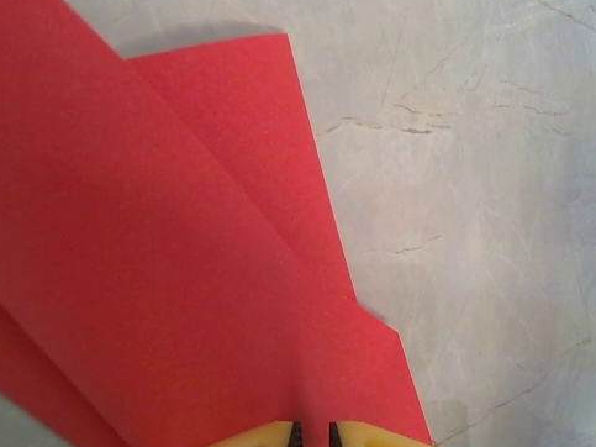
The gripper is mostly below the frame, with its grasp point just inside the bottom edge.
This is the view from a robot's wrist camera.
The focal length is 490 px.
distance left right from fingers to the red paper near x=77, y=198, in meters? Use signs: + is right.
-0.033

